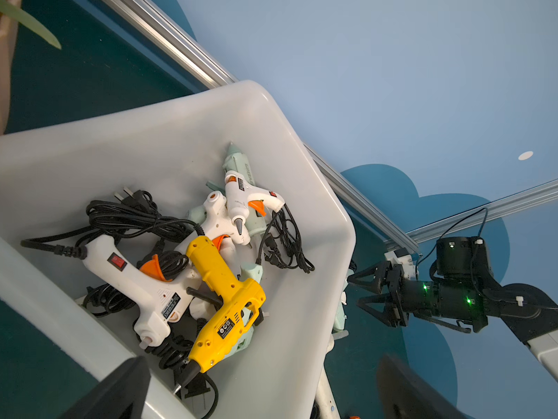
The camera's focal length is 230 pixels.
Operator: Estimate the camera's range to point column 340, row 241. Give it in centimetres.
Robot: 40.8 centimetres.
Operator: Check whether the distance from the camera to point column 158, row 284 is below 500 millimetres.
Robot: Yes.
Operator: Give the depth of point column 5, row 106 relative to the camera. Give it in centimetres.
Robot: 14.0 centimetres.
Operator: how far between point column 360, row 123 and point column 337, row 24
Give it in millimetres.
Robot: 187 millimetres.
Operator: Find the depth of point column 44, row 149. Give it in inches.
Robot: 5.7 inches.
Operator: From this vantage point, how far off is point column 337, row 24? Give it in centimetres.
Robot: 38.3 centimetres.
